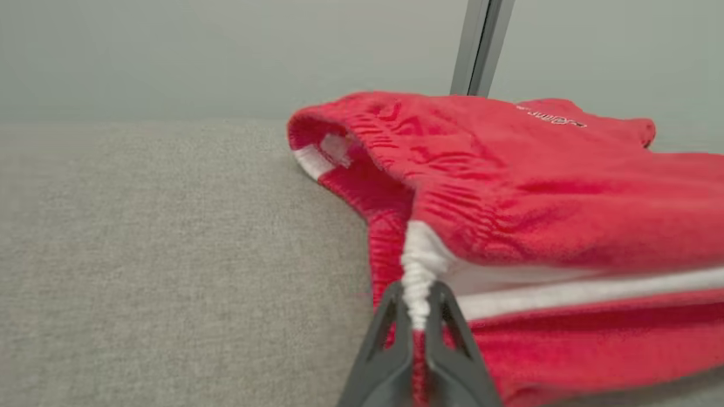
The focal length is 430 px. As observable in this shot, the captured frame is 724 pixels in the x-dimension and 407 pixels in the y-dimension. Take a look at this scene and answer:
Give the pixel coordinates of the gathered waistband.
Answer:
(418,278)

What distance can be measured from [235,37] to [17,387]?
48.2 centimetres

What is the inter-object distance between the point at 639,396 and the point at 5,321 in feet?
0.697

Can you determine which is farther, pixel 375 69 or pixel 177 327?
pixel 375 69

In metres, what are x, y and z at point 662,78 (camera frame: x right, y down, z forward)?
(0.492, -0.211, 0.663)

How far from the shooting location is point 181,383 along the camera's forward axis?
0.423 ft

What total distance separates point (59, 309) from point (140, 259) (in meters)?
0.031

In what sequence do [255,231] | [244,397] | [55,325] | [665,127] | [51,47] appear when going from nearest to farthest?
[244,397]
[55,325]
[255,231]
[51,47]
[665,127]

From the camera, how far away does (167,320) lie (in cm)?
14.9

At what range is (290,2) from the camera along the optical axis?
0.532 m

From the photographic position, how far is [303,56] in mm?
566

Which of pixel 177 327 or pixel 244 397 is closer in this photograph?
pixel 244 397

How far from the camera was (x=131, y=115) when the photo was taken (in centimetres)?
57.0

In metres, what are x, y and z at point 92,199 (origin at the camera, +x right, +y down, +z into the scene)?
(-0.119, -0.001, 0.209)

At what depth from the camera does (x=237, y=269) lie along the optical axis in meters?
0.172

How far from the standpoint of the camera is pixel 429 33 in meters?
0.575

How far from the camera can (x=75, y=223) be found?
193mm

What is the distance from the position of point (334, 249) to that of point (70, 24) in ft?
1.578
